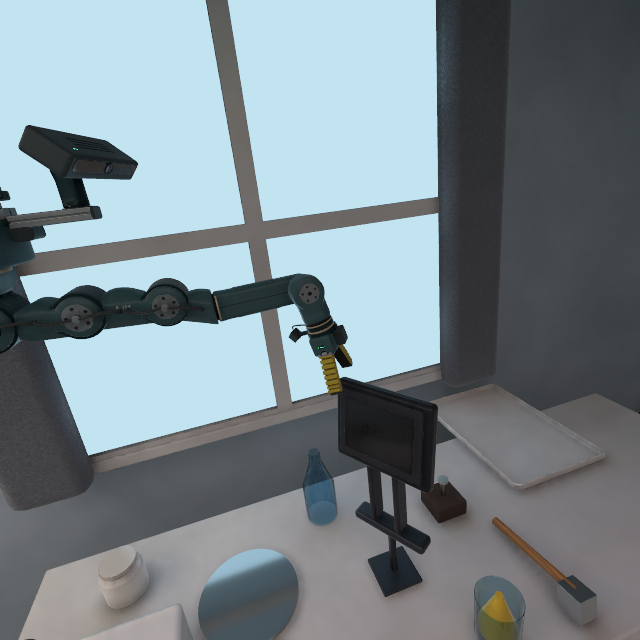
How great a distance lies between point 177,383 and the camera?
1405mm

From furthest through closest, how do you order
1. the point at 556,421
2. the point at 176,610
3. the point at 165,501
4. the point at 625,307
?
the point at 625,307 > the point at 165,501 > the point at 556,421 > the point at 176,610

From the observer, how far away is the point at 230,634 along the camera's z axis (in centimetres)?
90.6

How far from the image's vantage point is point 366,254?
1483 mm

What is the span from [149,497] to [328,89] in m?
1.73

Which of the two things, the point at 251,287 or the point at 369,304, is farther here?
the point at 369,304

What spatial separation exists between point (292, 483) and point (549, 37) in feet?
7.27

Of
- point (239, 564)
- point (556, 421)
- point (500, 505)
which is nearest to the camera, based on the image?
point (239, 564)

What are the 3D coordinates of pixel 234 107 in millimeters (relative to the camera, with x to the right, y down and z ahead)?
(-266, -662, 1182)

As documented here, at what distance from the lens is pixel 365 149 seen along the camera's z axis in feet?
4.48

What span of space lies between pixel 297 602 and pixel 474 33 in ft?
5.85

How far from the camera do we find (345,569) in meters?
1.04

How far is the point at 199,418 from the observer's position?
1.47 m

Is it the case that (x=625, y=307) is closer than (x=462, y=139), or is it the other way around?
(x=462, y=139)

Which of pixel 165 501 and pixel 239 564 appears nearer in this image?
pixel 239 564

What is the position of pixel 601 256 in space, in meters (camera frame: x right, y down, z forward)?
(1.463, -0.330, 1.973)

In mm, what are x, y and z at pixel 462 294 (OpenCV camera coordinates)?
(577, -103, 1536)

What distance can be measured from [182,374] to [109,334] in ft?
0.92

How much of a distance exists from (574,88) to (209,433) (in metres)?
2.11

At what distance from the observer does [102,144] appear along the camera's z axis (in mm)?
735

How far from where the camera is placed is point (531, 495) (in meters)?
1.20

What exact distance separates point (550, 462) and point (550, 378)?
95.8 centimetres

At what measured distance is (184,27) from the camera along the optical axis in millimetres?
1109
